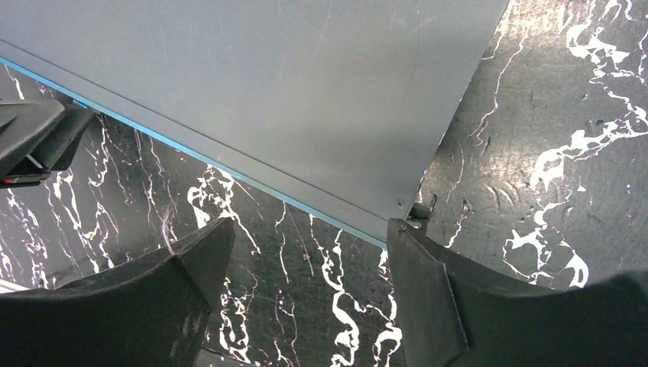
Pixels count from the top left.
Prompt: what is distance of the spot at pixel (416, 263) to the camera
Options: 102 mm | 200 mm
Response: 102 mm

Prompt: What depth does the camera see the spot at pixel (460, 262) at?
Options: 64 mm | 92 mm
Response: 92 mm

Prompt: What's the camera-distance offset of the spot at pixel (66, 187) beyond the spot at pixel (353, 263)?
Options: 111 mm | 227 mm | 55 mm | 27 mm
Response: 111 mm

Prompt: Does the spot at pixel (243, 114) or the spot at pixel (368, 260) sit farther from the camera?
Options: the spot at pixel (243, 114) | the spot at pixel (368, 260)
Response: the spot at pixel (368, 260)

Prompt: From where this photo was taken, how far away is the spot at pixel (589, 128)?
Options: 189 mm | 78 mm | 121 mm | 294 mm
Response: 189 mm

